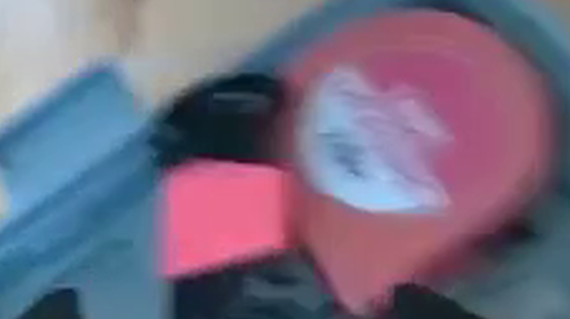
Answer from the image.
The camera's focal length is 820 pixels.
[INFO] the round pink tape measure located at (415, 139) aperture needed: 0.05 m
[INFO] the round pink tape measure located at (415, 139) depth value: 0.16 m
